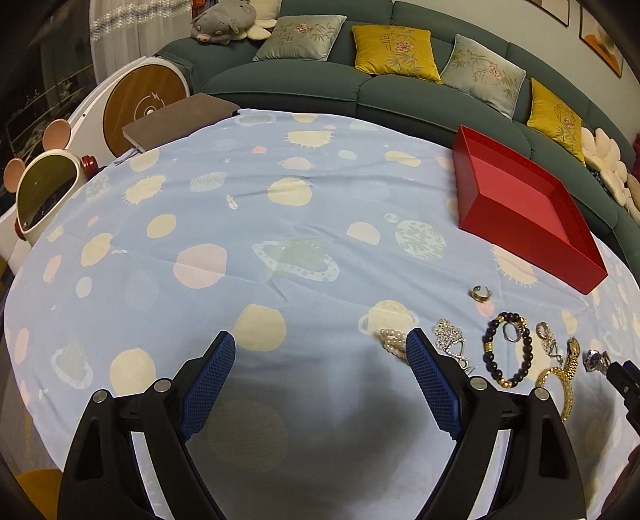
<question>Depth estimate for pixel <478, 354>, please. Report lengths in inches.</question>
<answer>6.0 inches</answer>
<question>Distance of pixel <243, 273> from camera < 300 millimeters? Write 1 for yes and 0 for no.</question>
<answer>1</answer>
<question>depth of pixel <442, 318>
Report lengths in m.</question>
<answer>0.170 meters</answer>
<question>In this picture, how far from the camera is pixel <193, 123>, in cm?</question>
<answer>34.5 centimeters</answer>
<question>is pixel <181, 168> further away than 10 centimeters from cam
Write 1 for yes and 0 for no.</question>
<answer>1</answer>
